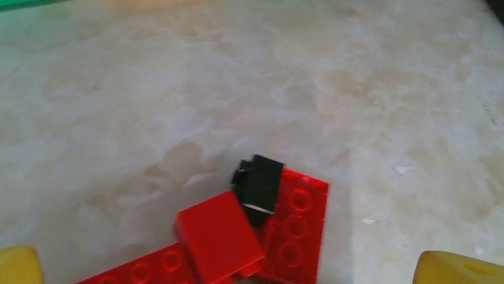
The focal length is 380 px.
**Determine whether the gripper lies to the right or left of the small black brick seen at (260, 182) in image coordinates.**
left

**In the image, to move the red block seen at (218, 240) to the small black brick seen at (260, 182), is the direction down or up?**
up

